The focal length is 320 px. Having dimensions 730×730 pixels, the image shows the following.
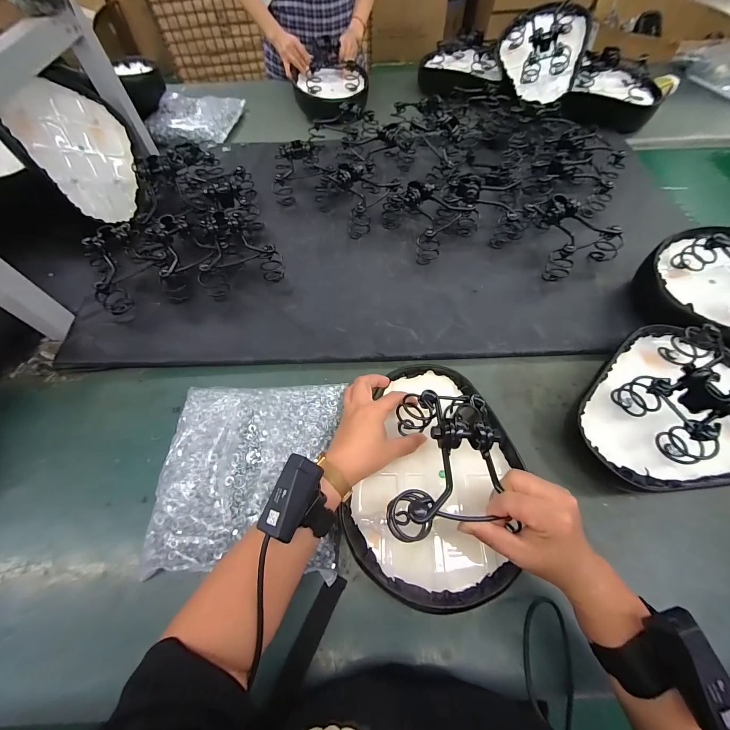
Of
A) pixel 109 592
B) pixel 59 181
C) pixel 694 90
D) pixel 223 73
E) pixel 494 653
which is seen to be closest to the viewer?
pixel 494 653

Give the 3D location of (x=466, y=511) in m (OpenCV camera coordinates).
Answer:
(0.121, 0.175, 0.384)

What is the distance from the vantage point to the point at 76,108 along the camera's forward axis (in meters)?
0.616

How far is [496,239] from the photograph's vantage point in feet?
2.125

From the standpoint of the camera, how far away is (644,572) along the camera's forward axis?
1.302 ft

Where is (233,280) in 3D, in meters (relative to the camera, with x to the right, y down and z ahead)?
(-0.255, -0.163, 0.620)

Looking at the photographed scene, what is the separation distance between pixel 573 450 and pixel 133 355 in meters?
0.712

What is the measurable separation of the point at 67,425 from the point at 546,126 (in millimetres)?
1182

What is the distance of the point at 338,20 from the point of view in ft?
3.152

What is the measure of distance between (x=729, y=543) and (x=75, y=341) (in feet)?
3.343

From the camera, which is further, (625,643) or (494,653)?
(494,653)

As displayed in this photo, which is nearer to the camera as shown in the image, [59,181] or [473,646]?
[473,646]

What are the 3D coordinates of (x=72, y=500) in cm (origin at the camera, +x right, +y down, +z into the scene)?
(-40.8, 18.9, 44.6)

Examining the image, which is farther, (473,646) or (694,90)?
(694,90)

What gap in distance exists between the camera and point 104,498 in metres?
0.451

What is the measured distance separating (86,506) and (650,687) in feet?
2.117

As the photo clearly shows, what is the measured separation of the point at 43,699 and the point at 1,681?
0.165 ft

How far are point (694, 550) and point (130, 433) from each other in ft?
2.641

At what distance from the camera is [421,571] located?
0.362 m

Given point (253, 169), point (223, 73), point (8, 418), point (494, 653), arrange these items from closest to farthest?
point (494, 653) → point (8, 418) → point (253, 169) → point (223, 73)

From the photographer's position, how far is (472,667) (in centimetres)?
35.0

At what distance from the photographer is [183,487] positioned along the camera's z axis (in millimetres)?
423

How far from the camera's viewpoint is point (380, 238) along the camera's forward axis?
673 millimetres
